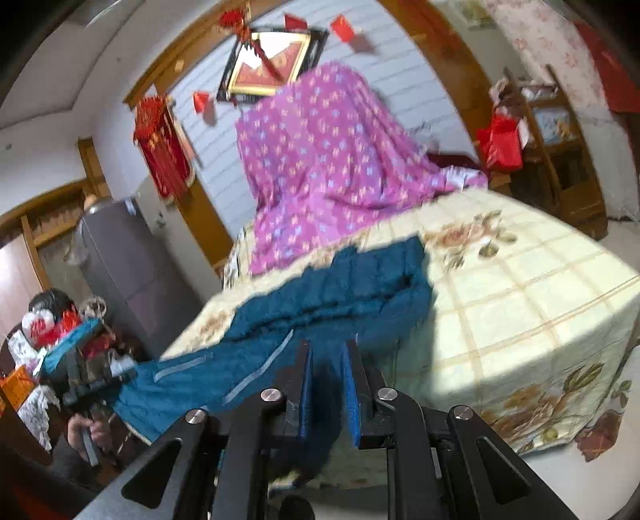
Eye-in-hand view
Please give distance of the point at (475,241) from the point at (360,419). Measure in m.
approximately 0.522 m
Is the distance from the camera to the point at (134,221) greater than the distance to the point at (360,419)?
yep
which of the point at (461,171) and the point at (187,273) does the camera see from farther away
the point at (187,273)
